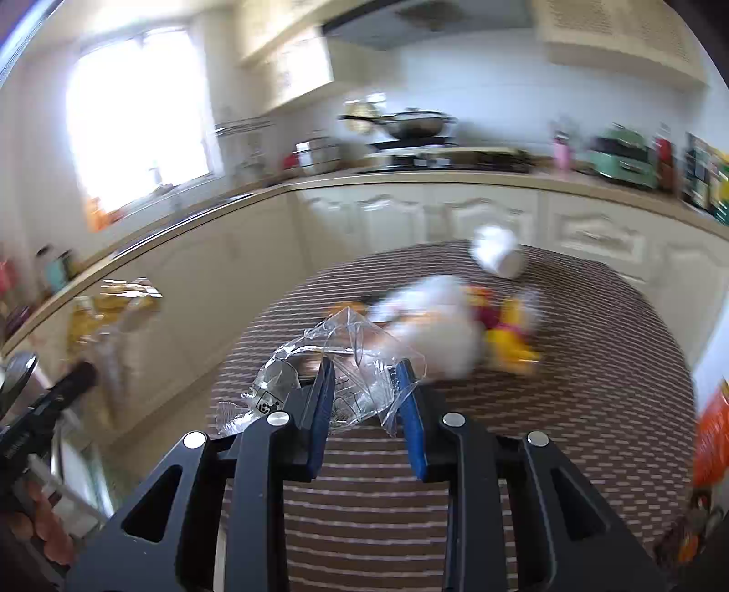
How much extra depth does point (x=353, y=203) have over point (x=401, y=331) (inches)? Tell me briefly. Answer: 39 in farther.
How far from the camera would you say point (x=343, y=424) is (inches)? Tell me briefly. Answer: It's about 5 in away.
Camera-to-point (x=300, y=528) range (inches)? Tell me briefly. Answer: About 5 in from the camera.
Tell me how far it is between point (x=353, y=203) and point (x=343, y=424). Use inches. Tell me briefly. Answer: Looks like 46 in.
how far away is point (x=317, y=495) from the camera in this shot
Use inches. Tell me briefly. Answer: Roughly 6 in from the viewpoint.
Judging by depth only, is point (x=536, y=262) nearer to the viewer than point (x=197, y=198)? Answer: Yes.
